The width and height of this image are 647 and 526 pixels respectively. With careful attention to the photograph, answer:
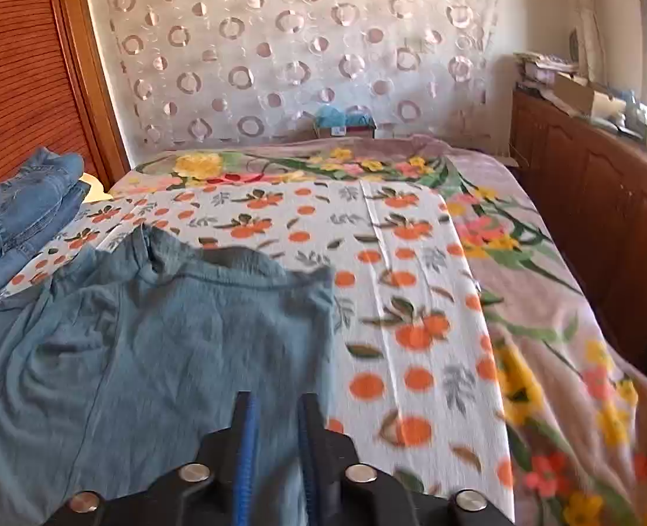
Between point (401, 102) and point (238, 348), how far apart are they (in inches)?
81.15

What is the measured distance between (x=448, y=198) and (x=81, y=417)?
103.8 centimetres

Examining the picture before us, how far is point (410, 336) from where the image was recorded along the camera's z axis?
0.235 metres

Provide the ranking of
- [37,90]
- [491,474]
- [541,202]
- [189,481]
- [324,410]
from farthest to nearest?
[541,202] → [37,90] → [324,410] → [491,474] → [189,481]

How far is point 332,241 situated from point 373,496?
0.275 meters

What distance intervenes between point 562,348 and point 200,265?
60.5cm

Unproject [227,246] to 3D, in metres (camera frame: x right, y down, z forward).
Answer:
(-0.085, -0.015, 0.323)

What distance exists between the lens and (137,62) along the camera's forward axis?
6.252 ft

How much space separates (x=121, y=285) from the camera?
0.948 feet

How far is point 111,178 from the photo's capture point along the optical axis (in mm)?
1389

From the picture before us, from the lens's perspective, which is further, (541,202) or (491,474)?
(541,202)

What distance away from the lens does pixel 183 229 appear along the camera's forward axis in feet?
1.226

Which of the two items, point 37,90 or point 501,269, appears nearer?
point 501,269

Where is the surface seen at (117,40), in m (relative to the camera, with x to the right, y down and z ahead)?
(-1.226, -1.518, 1.813)

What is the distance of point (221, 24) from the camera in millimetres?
1784

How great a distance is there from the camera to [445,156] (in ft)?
4.379

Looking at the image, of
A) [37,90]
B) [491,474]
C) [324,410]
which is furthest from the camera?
[37,90]

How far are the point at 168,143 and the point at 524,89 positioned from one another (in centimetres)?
220.6

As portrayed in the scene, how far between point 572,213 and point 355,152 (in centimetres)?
104.0

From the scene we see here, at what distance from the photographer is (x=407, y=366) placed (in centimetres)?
21.5

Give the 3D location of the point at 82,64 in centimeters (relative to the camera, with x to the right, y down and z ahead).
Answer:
(-93.5, -88.4, 114.0)

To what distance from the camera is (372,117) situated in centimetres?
203.9

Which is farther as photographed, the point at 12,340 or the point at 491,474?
the point at 12,340
